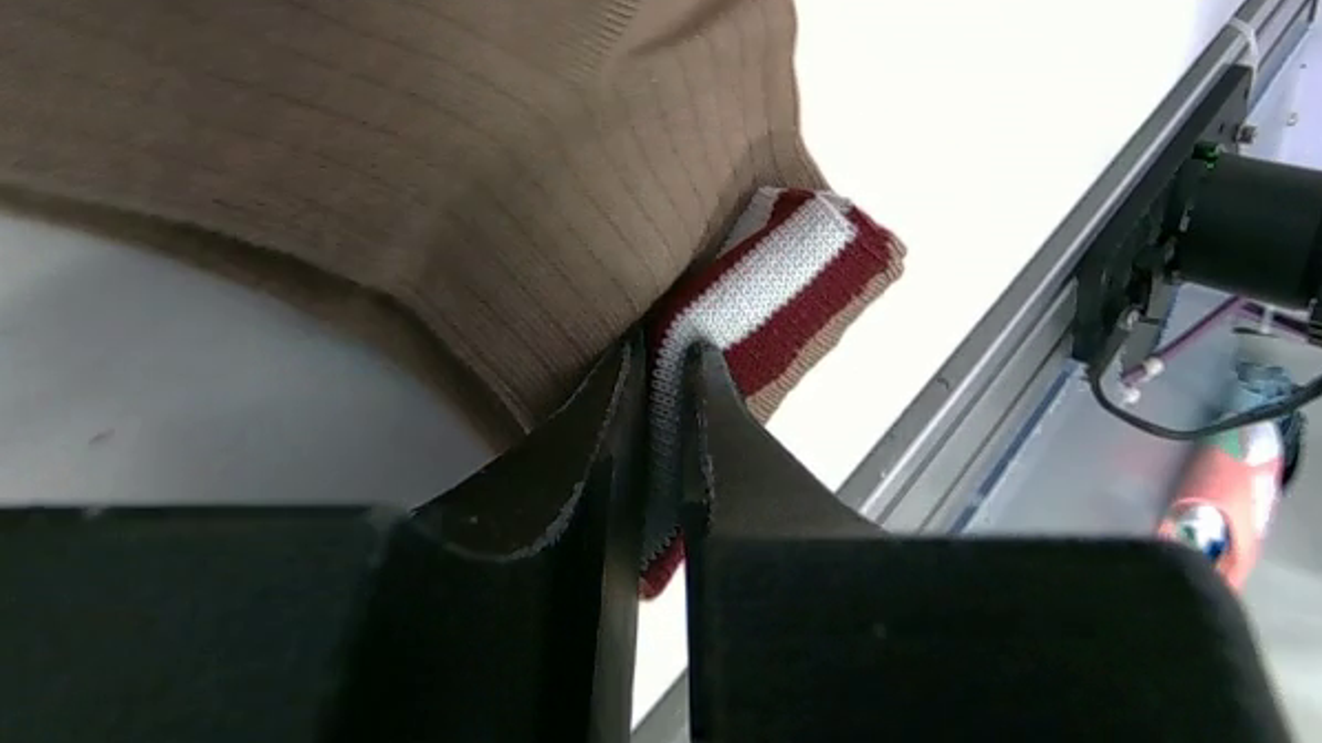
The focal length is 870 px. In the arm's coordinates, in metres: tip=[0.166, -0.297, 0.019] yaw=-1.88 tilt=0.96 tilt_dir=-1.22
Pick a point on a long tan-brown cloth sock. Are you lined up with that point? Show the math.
Long tan-brown cloth sock: at (394, 27)
Going straight down, the gripper lands at: (618, 336)
Offset right in the image ≈ -0.043 m
Offset up in the image ≈ 0.058 m
Image right, in the arm's axes = (cos(yaw), sin(yaw)) = (cos(-1.88), sin(-1.88)) = (-0.304, -0.953)
Image up, in the arm's axes = (-sin(yaw), cos(yaw)) = (0.953, -0.304)
Move = offset right × image right + offset up × image up = -0.043 × (-0.304, -0.953) + 0.058 × (0.953, -0.304) = (0.068, 0.023) m
New position = tip + move = (0.166, -0.297) + (0.068, 0.023) = (0.234, -0.274) m
Distance to move = √(0.068² + 0.023²) = 0.072 m
Lined up (within 0.02 m)? 0.072 ≥ 0.02, so no
